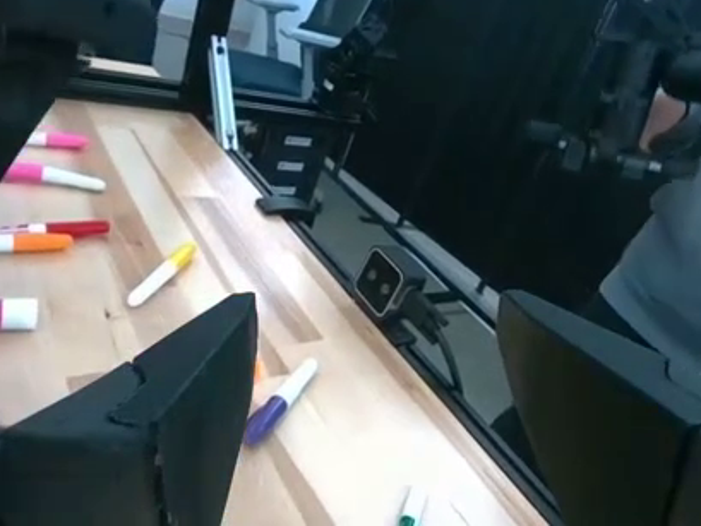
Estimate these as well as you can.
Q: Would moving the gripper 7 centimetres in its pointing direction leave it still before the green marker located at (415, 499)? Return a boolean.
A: True
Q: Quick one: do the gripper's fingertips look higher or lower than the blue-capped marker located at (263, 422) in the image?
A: Higher
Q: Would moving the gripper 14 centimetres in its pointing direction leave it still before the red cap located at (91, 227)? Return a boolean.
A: True
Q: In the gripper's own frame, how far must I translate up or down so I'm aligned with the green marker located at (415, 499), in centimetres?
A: 19.3 down
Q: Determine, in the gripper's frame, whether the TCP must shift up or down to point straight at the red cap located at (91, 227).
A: down
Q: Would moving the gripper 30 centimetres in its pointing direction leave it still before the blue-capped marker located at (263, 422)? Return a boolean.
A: False
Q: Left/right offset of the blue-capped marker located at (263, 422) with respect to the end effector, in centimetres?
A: 5.0 to the left
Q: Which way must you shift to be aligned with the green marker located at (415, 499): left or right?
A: right
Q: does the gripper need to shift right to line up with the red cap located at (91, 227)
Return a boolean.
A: False
